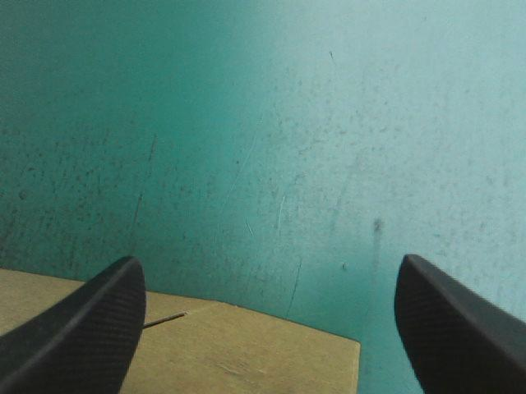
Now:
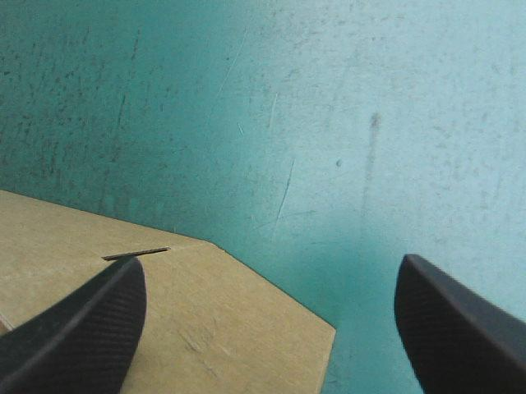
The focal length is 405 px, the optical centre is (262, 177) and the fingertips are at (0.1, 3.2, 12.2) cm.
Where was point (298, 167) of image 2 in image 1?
[306, 268]
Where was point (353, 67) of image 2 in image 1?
[355, 174]
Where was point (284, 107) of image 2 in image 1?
[291, 210]
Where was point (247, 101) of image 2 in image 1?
[256, 202]
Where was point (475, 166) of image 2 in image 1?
[475, 274]
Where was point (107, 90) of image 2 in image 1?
[124, 189]
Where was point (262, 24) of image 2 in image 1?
[269, 131]
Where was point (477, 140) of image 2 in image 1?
[476, 249]
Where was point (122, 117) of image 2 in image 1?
[139, 215]
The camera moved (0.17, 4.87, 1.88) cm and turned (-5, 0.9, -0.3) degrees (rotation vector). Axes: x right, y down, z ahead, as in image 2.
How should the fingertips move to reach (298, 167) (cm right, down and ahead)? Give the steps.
In image 1: (306, 268)
Lens distortion: small
Without the rotation = (306, 268) rotated by (5, -0.9, 0.3) degrees = (299, 232)
Disparity in y = 232 - 167 = 65 px
Pixels from centre = 232 - 177 = 55 px
Depth = (focal length * move down - pixels from centre * move ahead) / disparity = (405 * 4.87 - 55 * 1.88) / 65 = (1972.35 - 103.4) / 65 = 1868.95 / 65 = 28.8 cm
Right of the camera = (x - centre x) * depth / focal length = (298 - 262) * 28.8 / 405 = 2.6 cm
Down from the camera = (y - centre y) * depth / focal length = (167 - 177) * 28.8 / 405 = -0.7 cm
From the fingertips = (right, down, depth) - fingertips = (2.6, -0.7, 28.8) - (0.1, 3.2, 12.2) = (2.5, -3.9, 16.6) cm
Would the fingertips close on that exact spot? no
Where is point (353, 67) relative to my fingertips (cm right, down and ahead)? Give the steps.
In image 1: (355, 174)
Lens distortion: small
Without the rotation = (355, 174) rotated by (5, -0.9, 0.3) degrees = (349, 139)
Disparity in y = 139 - 67 = 72 px
Pixels from centre = 139 - 177 = -38 px
Depth = (focal length * move down - pixels from centre * move ahead) / disparity = (405 * 4.87 - (-38) * 1.88) / 72 = (1972.35 - (-71.44)) / 72 = 2043.79 / 72 = 28.4 cm
Right of the camera = (x - centre x) * depth / focal length = (353 - 262) * 28.4 / 405 = 6.4 cm
Down from the camera = (y - centre y) * depth / focal length = (67 - 177) * 28.4 / 405 = -7.7 cm
From the fingertips = (right, down, depth) - fingertips = (6.4, -7.7, 28.4) - (0.1, 3.2, 12.2) = (6.3, -10.9, 16.2) cm
Would the fingertips close on that exact spot? no
